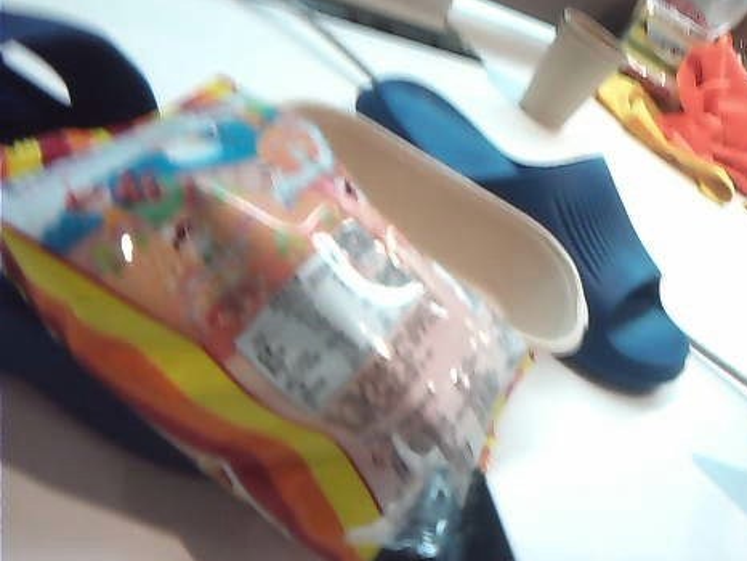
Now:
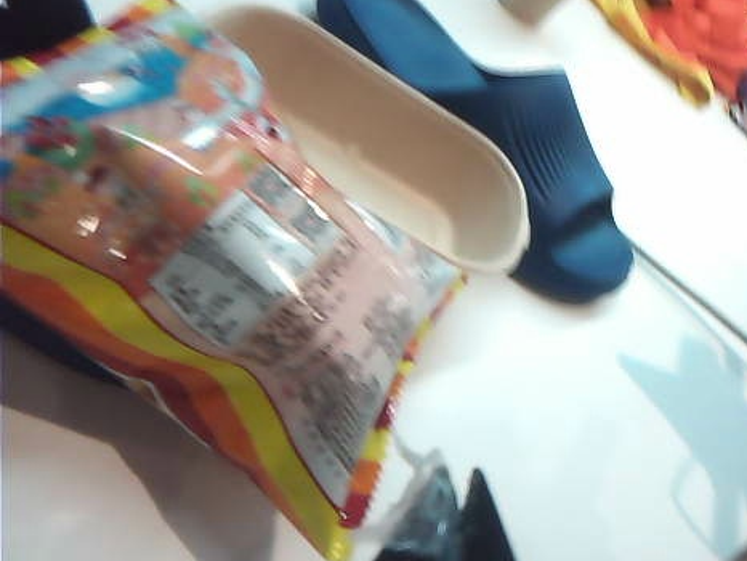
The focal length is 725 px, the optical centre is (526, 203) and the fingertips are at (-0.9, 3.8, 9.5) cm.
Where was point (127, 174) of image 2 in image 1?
[214, 227]
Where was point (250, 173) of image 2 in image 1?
[335, 229]
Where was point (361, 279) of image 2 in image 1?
[447, 337]
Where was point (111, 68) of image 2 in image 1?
[191, 133]
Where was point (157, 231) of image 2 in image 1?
[243, 288]
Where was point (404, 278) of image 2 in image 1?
[485, 340]
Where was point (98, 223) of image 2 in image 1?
[183, 281]
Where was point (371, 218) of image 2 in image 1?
[448, 278]
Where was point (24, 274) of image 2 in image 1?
[104, 338]
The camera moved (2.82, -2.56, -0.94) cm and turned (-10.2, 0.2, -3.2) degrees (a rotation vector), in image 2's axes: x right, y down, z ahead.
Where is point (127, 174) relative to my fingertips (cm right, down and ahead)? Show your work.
Same point in image 1: (214, 227)
Lens distortion: small
Without the rotation = (214, 227) rotated by (10.2, -0.2, 3.2) degrees = (210, 79)
Disparity in y = 79 − 174 = -95 px
Pixels from centre = 79 − 203 = -124 px
Depth = (focal length × move down − pixels from centre × move ahead) ÷ disparity = (725 × (-2.56) − (-124) × (-0.94)) ÷ (-95) = (-1856 − 116.56) ÷ (-95) = -1972.56 ÷ (-95) = 20.8 cm
Right of the camera = (x − centre x) × depth ÷ focal length = (127 − 526) × 20.8 ÷ 725 = -11.4 cm
Down from the camera = (y − centre y) × depth ÷ focal length = (174 − 203) × 20.8 ÷ 725 = -0.8 cm
From the fingertips = (right, down, depth) − fingertips = (-11.4, -0.8, 20.8) − (-0.9, 3.8, 9.5) = (-10.5, -4.6, 11.3) cm
Between the fingers? no
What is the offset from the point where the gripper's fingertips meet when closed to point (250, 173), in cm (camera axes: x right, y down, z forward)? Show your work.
Same point in image 1: (335, 229)
Lens distortion: small
Without the rotation = (335, 229) rotated by (10.2, -0.2, 3.2) degrees = (333, 88)
Disparity in y = 88 − 173 = -85 px
Pixels from centre = 88 − 203 = -115 px
Depth = (focal length × move down − pixels from centre × move ahead) ÷ disparity = (725 × (-2.56) − (-115) × (-0.94)) ÷ (-85) = (-1856 − 108.1) ÷ (-85) = -1964.1 ÷ (-85) = 23.1 cm
Right of the camera = (x − centre x) × depth ÷ focal length = (250 − 526) × 23.1 ÷ 725 = -8.8 cm
Down from the camera = (y − centre y) × depth ÷ focal length = (173 − 203) × 23.1 ÷ 725 = -1.0 cm
From the fingertips = (right, down, depth) − fingertips = (-8.8, -1.0, 23.1) − (-0.9, 3.8, 9.5) = (-7.9, -4.8, 13.6) cm
Between the fingers? no
